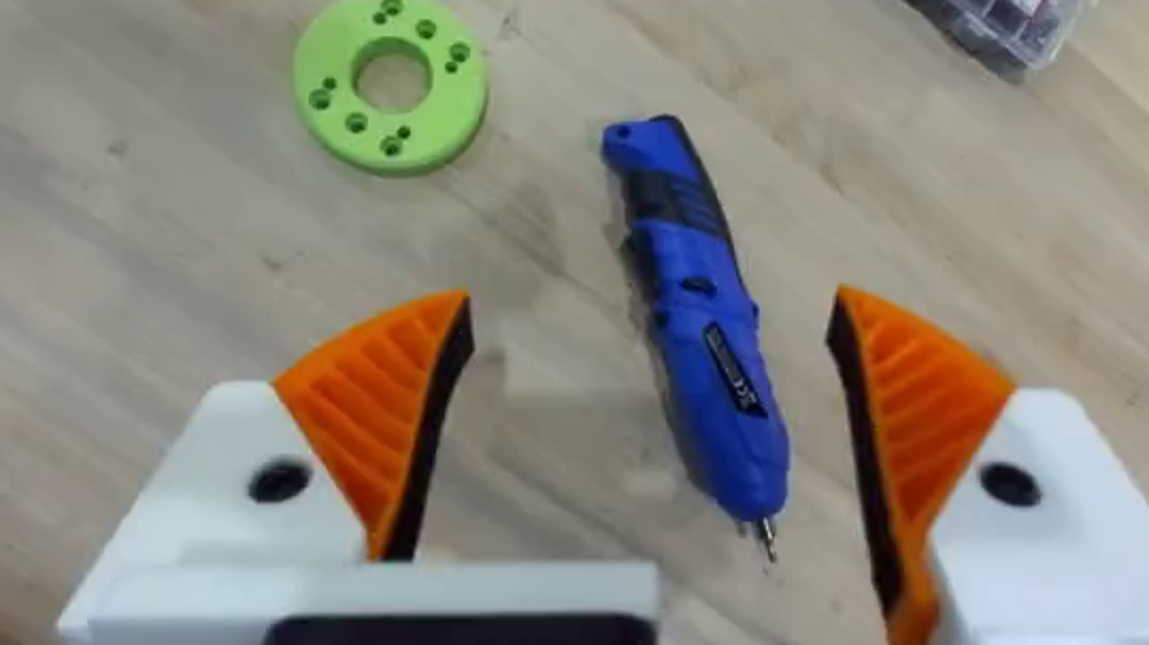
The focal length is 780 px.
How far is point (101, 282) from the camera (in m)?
0.352
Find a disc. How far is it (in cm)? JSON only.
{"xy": [390, 81], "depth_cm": 38.9}
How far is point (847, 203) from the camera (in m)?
0.454
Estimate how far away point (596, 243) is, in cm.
41.3
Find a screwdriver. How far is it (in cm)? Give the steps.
Position in the image: (694, 326)
Opposite edges: (656, 351), (759, 325)
Apparent span = sqrt((759 - 656)**2 + (351 - 325)**2) = 106 px
Real span ~ 5.0 cm
Depth = focal length * real span / apparent span = 780 * 5.0 / 106 = 36.8 cm
